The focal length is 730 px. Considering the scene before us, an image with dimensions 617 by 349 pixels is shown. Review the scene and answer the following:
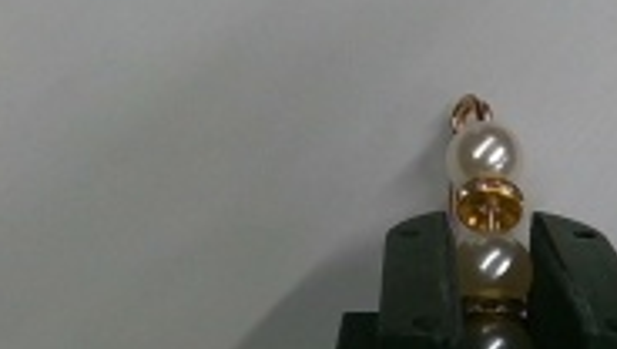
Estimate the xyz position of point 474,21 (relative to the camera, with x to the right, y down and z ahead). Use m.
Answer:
(0.031, -0.029, 0.136)

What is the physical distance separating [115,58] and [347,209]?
5.1 centimetres

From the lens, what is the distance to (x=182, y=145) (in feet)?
0.434

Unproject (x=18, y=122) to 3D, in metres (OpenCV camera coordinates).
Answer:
(-0.050, -0.009, 0.137)

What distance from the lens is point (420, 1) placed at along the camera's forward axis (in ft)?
0.454

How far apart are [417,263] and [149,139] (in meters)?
0.062

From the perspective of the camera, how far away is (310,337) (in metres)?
0.118

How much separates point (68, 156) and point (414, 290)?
0.075 m

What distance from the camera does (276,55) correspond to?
13.7 centimetres

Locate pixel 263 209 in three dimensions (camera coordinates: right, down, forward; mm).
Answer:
(-7, 6, 126)

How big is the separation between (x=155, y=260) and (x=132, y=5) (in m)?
0.050

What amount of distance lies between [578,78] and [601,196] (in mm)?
23

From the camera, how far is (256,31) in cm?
13.9

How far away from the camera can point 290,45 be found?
137 millimetres

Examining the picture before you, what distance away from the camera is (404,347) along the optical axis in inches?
2.98

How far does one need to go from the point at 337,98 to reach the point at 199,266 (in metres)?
0.038

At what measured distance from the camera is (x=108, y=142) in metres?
0.134

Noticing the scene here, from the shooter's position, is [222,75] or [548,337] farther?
[222,75]

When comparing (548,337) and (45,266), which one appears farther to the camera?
(45,266)

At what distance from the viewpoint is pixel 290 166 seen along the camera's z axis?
0.422 ft
